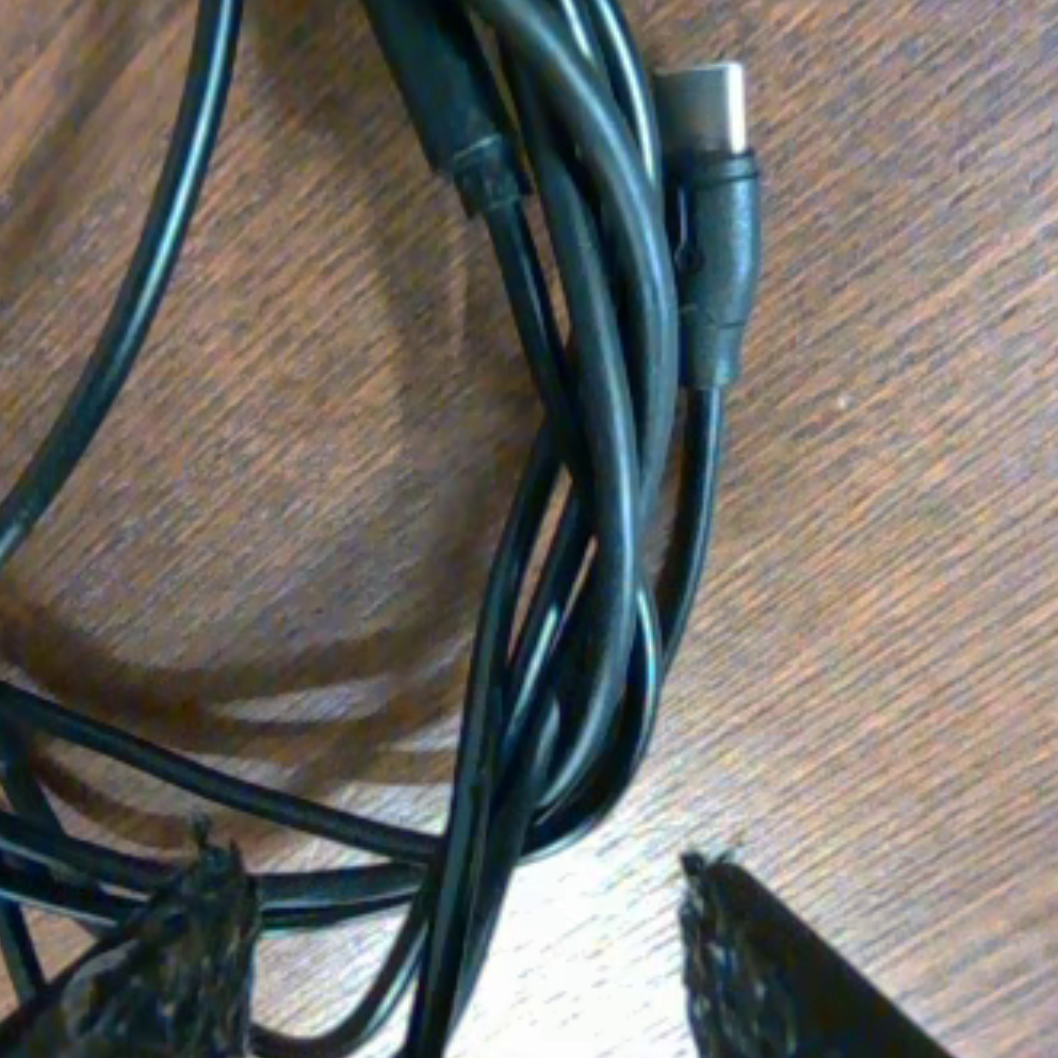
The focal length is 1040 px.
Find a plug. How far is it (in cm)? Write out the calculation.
Pixel: (698, 94)
Opposite edges: (700, 67), (731, 382)
Apparent size = sqrt((731 - 700)**2 + (382 - 67)**2) = 317 px
Physical size ~ 2.8 cm
Depth = focal length * physical size / apparent size = 1040 * 2.8 / 317 = 9.2 cm
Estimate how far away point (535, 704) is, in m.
0.10
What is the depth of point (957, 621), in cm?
11.3
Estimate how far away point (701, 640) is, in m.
0.12
